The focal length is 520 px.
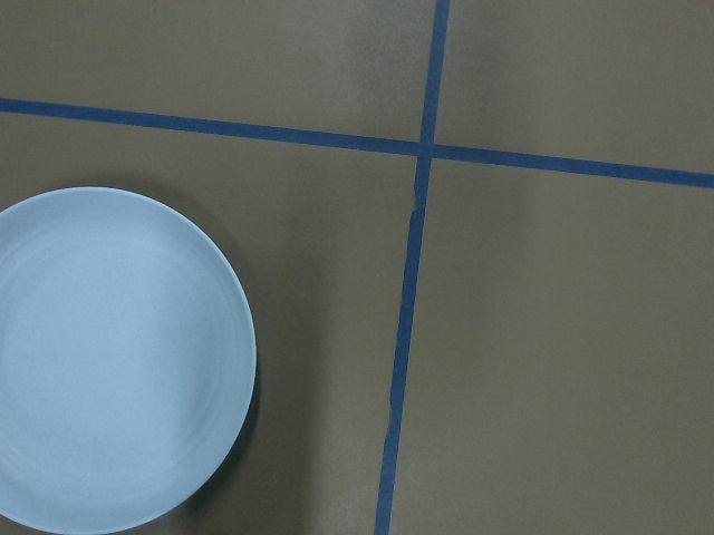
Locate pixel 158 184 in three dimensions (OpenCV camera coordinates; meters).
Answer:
(-0.144, -0.059, 0.373)

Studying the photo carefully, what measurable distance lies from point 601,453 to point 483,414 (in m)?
0.09

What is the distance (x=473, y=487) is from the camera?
35.7 centimetres

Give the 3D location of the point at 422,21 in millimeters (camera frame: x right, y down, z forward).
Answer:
(46, -177, 374)

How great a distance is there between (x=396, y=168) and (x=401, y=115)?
3.9cm

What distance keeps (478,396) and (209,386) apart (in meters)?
0.19

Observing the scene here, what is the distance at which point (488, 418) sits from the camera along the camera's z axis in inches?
14.16

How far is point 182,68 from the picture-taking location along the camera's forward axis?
375 millimetres

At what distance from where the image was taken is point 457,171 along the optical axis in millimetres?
369

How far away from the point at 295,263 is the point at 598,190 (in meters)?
0.22

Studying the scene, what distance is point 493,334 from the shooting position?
363mm

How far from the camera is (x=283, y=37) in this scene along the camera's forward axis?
0.38 meters

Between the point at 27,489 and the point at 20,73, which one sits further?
the point at 20,73

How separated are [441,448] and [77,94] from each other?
0.36 m

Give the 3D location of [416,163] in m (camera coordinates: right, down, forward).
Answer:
(0.042, -0.074, 0.370)

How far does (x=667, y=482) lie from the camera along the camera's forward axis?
1.166 feet

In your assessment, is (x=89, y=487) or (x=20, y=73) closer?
(x=89, y=487)

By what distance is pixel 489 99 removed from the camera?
1.220ft

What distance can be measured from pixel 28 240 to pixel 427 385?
29.5 cm

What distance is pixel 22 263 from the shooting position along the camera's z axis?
1.177 ft

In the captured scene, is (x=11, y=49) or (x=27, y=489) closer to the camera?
(x=27, y=489)
